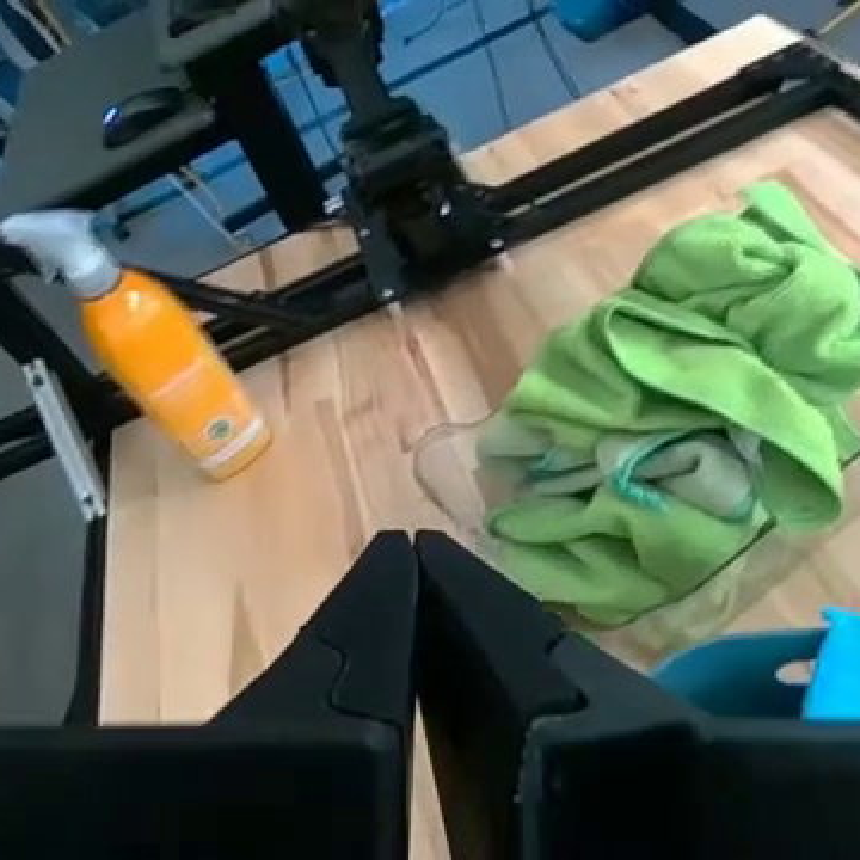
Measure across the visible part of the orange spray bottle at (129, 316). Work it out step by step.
True size ≈ 25.3 cm
Edge pixels: (47, 211), (245, 465)
Apparent size = √((245 − 47)² + (465 − 211)²) = 322 px
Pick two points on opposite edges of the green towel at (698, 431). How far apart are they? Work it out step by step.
True size ≈ 13.9 cm
Edge pixels: (593, 310), (779, 525)
Apparent size = √((779 − 593)² + (525 − 310)²) = 284 px
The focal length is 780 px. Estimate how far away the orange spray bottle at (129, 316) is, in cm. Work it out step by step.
Depth = focal length × true size ÷ apparent size = 780 × 25.3 ÷ 322 = 61.3 cm
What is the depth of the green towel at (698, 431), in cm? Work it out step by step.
Depth = focal length × true size ÷ apparent size = 780 × 13.9 ÷ 284 = 38.2 cm
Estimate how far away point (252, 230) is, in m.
2.668
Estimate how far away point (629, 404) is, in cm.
40.0
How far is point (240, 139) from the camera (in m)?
1.078
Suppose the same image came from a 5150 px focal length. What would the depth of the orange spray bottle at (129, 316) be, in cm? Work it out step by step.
Depth = focal length × true size ÷ apparent size = 5150 × 25.3 ÷ 322 = 404.6 cm
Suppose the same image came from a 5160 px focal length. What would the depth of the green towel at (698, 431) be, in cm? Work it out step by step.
Depth = focal length × true size ÷ apparent size = 5160 × 13.9 ÷ 284 = 252.5 cm
